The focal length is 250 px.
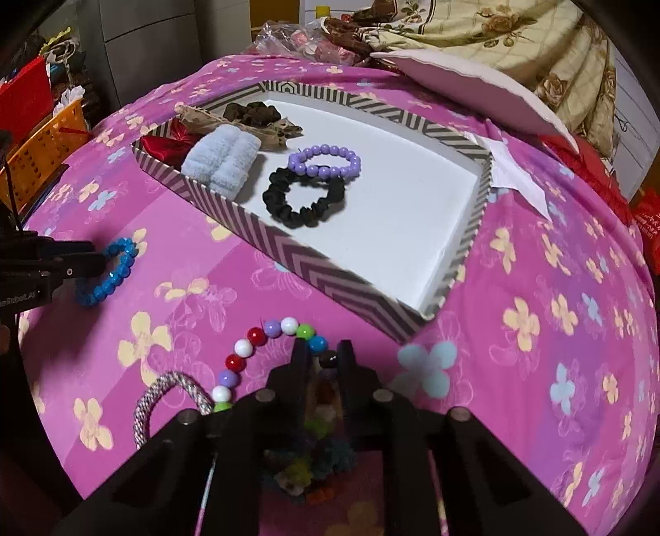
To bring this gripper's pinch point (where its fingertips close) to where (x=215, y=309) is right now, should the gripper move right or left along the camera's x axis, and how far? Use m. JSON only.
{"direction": "left", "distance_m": 0.062}

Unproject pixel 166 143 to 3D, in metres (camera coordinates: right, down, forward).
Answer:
(-0.146, -0.134, 0.184)

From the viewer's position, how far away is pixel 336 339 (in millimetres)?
135

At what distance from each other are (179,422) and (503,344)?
0.584ft

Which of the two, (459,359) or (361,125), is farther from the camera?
(361,125)

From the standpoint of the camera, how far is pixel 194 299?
14.4 cm

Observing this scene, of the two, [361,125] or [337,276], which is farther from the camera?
[361,125]

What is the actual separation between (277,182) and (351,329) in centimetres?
12.3

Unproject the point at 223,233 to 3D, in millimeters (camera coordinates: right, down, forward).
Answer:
(-69, -35, 172)

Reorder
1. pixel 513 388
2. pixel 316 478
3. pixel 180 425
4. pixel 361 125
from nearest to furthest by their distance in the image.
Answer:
pixel 180 425 → pixel 316 478 → pixel 513 388 → pixel 361 125

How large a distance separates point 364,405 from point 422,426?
0.84 inches

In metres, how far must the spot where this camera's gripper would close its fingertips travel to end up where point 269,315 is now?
0.036

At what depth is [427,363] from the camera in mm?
120

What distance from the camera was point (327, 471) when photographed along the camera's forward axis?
89 millimetres

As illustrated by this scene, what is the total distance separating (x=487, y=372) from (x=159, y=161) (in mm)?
285

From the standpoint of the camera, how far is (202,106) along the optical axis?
243mm

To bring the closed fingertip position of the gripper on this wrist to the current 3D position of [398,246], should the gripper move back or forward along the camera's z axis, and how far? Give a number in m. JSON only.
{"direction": "forward", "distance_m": 0.038}

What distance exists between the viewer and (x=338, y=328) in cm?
13.8

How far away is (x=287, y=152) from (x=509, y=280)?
23.1 centimetres

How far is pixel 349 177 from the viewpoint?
0.204m

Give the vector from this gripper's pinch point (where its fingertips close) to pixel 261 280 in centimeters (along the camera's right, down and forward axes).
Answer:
(-3.6, -3.7, 2.4)

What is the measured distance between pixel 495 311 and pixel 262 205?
186mm

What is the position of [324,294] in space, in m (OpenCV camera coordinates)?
(0.003, 0.007, 0.149)

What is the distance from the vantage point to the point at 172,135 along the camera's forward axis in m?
0.233

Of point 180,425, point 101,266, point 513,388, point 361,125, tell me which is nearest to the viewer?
point 180,425

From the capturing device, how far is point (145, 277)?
15.2cm

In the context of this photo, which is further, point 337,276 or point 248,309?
point 248,309
